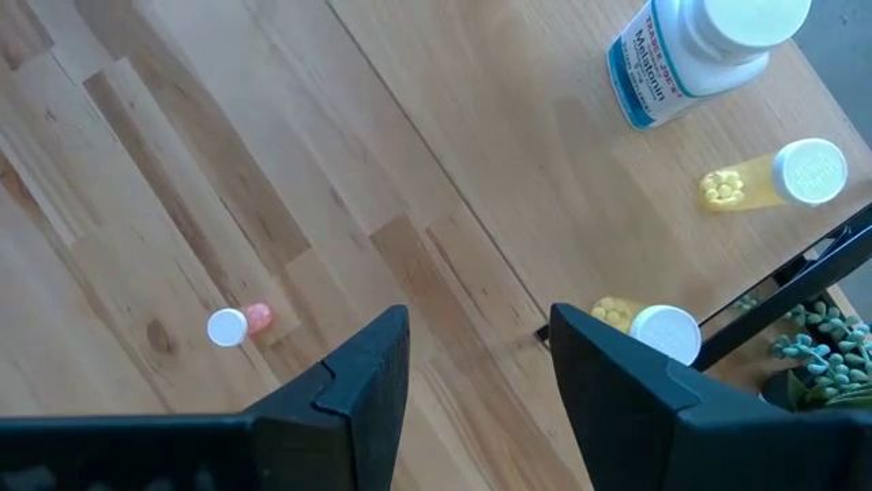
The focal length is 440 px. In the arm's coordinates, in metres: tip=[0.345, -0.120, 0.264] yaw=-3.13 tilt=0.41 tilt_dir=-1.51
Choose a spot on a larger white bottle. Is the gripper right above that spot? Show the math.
Larger white bottle: pixel (702, 42)
Going straight down, the gripper lands at: (462, 286)
Offset right in the image ≈ 0.083 m
Offset up in the image ≈ 0.097 m
Image right, in the arm's axes = (cos(yaw), sin(yaw)) = (cos(-3.13), sin(-3.13)) = (-1.000, -0.012)
Image up, in the arm's axes = (-sin(yaw), cos(yaw)) = (0.012, -1.000)
Move = offset right · image right + offset up · image up = 0.083 · (-1.000, -0.012) + 0.097 · (0.012, -1.000) = (-0.082, -0.098) m
Goal = tip + move = (0.345, -0.120) + (-0.082, -0.098) = (0.263, -0.218) m
Distance to move = √((-0.082)² + (-0.098)²) = 0.128 m
Lined up (within 0.02 m)? 0.128 ≥ 0.02, so no
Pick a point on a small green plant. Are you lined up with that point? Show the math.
Small green plant: pixel (841, 341)
Going straight down, the gripper lands at: (462, 286)
Offset right in the image ≈ 0.297 m
Offset up in the image ≈ -0.040 m
Image right, in the arm's axes = (cos(yaw), sin(yaw)) = (cos(-3.13), sin(-3.13)) = (-1.000, -0.012)
Image up, in the arm's axes = (-sin(yaw), cos(yaw)) = (0.012, -1.000)
Move = offset right · image right + offset up · image up = 0.297 · (-1.000, -0.012) + (-0.040) · (0.012, -1.000) = (-0.297, 0.036) m
Goal = tip + move = (0.345, -0.120) + (-0.297, 0.036) = (0.048, -0.084) m
Distance to move = √((-0.297)² + 0.036²) = 0.299 m
Lined up (within 0.02 m)? 0.299 ≥ 0.02, so no
